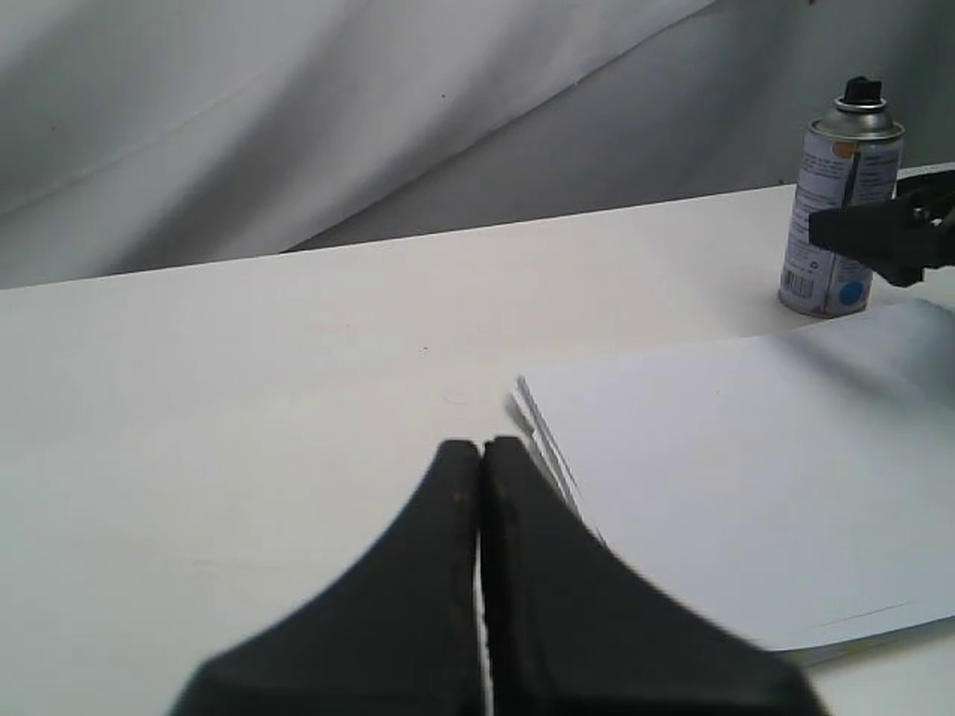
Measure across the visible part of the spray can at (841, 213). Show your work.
Physical size: about 16.3 cm
Endpoints: (824, 315), (865, 77)
Size in the image = sqrt((865 - 824)^2 + (315 - 77)^2) = 242 px
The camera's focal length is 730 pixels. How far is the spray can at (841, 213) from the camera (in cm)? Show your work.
Depth = focal length * physical size / size in the image = 730 * 16.3 / 242 = 49.2 cm
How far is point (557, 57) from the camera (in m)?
1.032
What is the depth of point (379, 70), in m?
0.955
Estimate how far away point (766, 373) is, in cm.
47.4
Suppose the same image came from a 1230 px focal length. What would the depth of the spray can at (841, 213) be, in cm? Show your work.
Depth = focal length * physical size / size in the image = 1230 * 16.3 / 242 = 82.8 cm
